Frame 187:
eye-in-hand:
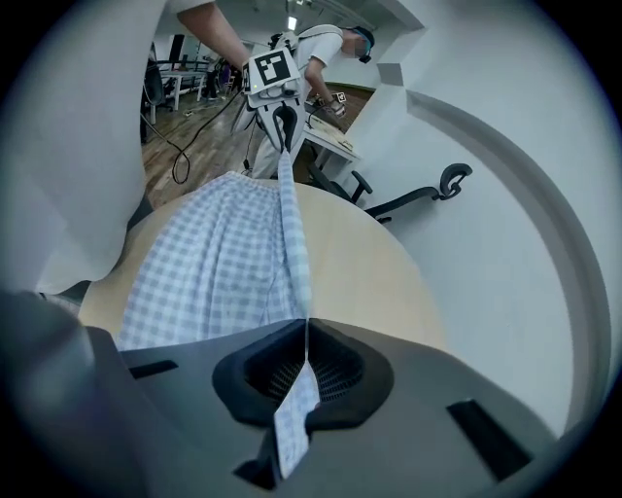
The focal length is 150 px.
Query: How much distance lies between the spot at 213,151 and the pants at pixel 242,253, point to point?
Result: 1.997 metres
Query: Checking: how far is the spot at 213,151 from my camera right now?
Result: 1.442 metres
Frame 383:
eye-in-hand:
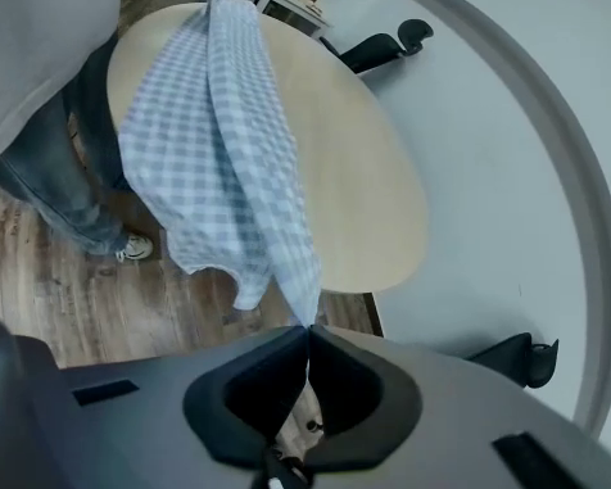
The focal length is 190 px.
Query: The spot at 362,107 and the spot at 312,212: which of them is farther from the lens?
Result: The spot at 362,107
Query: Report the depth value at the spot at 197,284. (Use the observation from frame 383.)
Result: 0.843 metres
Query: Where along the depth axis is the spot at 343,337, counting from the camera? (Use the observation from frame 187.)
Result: 0.071 metres
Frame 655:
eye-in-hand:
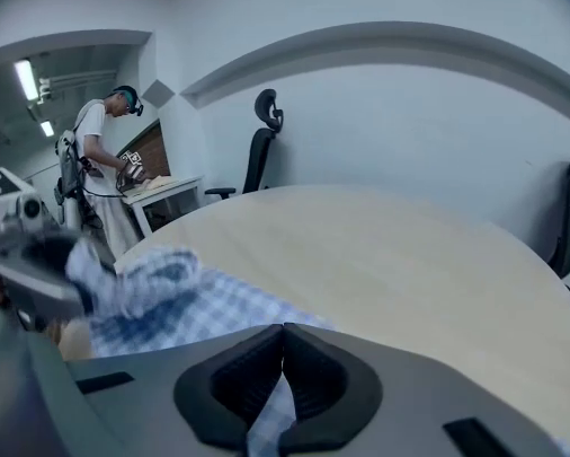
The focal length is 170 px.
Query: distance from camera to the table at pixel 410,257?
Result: 0.230 metres
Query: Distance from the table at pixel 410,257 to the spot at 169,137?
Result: 1.883 metres
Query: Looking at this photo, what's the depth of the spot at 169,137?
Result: 1.311 metres
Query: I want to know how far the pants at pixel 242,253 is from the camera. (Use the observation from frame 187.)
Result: 0.227 metres
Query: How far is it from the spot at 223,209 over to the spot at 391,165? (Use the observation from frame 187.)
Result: 1.292 metres
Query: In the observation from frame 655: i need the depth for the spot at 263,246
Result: 0.293 metres
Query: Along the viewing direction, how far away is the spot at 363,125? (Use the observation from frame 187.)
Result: 1.136 metres
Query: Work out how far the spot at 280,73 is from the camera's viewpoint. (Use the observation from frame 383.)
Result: 0.344 metres
